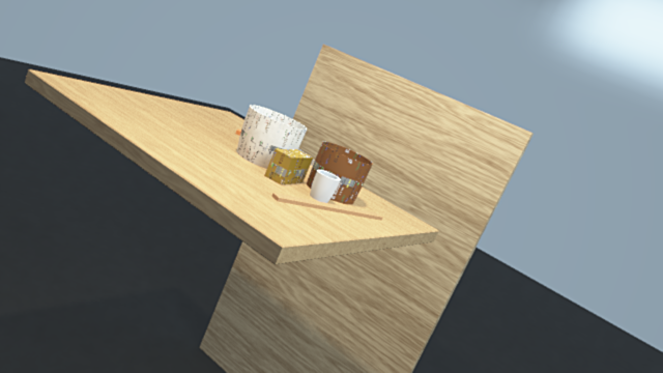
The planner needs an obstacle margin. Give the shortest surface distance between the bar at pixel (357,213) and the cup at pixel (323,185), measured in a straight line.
about 1.7 centimetres

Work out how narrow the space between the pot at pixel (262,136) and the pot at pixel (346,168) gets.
about 4.2 centimetres

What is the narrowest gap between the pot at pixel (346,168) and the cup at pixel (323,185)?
about 0.7 centimetres

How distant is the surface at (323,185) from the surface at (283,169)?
about 8.2 centimetres

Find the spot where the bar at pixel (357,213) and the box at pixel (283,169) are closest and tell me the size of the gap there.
about 7.2 centimetres

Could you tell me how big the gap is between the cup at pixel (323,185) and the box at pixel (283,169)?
about 4.0 centimetres

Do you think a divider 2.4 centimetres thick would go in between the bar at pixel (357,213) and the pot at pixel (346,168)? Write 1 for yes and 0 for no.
1

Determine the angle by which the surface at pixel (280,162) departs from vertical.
about 0 degrees

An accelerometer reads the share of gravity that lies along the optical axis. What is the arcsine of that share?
about 12 degrees

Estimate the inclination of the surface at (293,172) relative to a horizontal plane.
about 90 degrees

